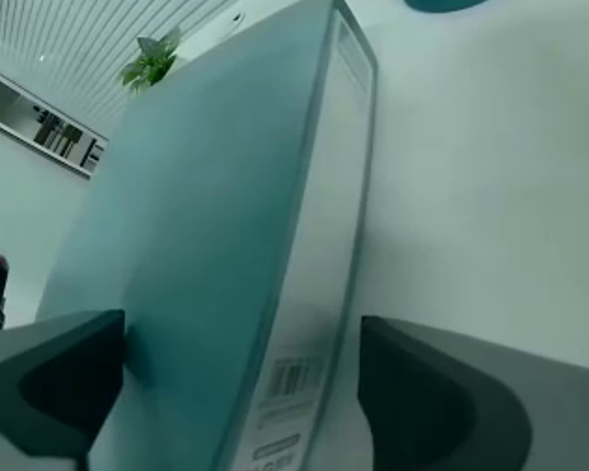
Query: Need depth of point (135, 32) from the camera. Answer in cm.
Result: 42.3 cm.
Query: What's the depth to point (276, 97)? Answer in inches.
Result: 3.6 in.
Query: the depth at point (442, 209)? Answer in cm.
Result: 10.7 cm.
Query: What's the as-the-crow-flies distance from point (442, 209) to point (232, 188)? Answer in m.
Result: 0.080 m.
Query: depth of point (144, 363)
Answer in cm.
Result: 8.1 cm.
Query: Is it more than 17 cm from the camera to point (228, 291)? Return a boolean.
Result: False
